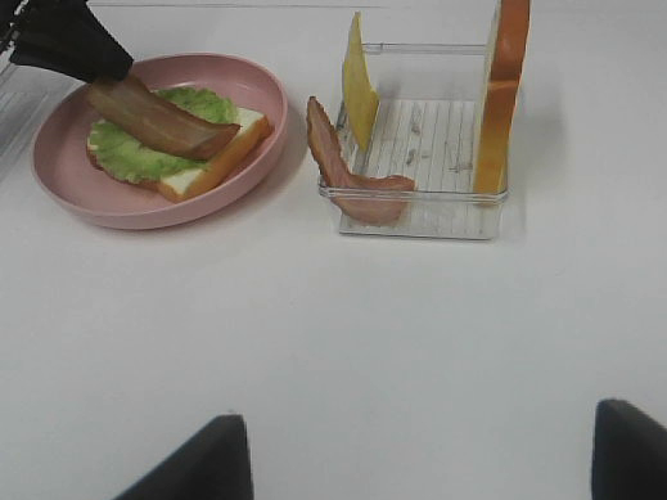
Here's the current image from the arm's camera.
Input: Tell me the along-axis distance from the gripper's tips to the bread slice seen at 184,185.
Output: 38.5 cm
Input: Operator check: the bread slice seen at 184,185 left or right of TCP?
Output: left
